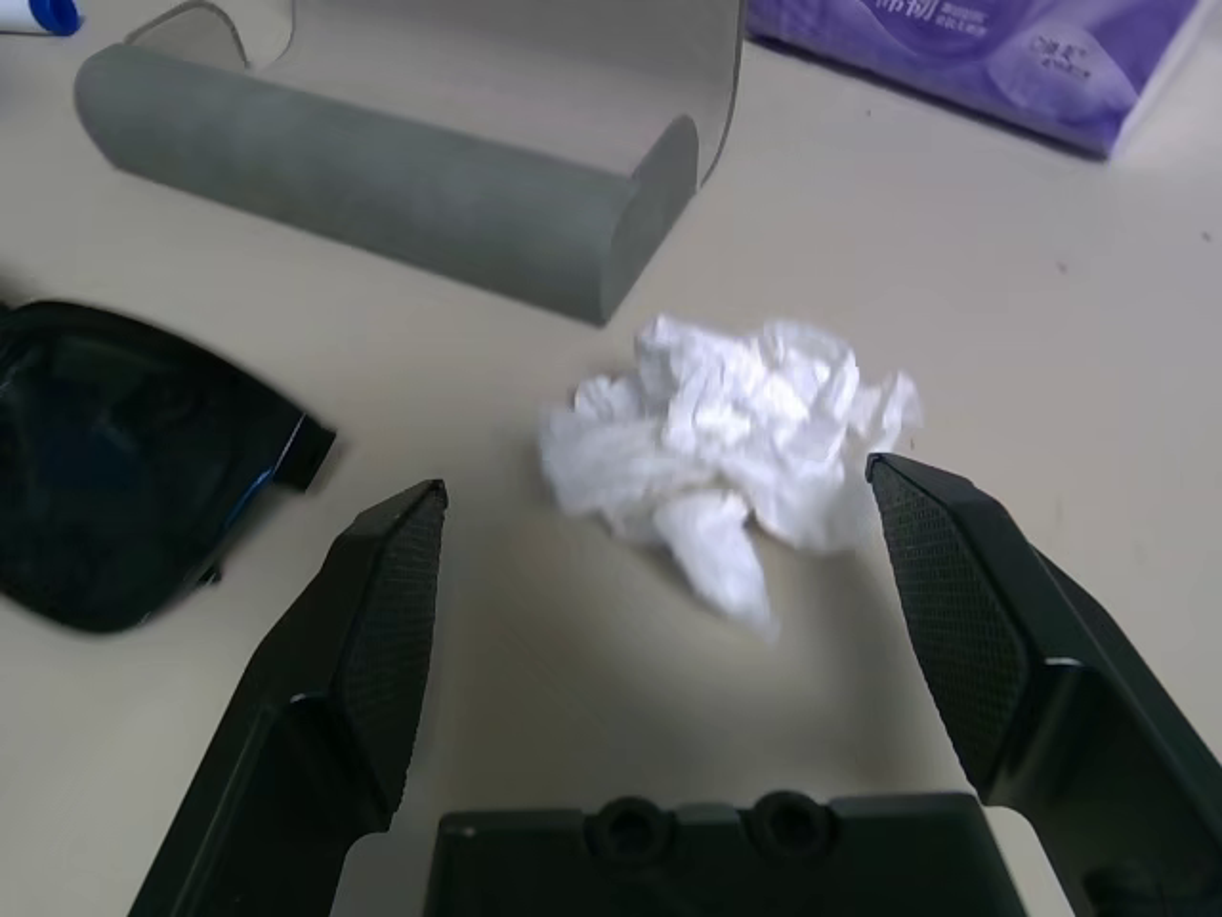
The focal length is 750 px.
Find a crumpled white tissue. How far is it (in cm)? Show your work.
Location: (736, 453)
Endpoints: (629, 374), (861, 525)
Size in the image = sqrt((861 - 629)**2 + (525 - 374)**2) = 277 px
True size ~ 5.4 cm
Distance = focal length * true size / size in the image = 750 * 5.4 / 277 = 14.6 cm
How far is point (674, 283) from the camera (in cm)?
18.3
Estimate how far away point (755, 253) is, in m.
0.19
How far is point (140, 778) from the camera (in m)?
0.12
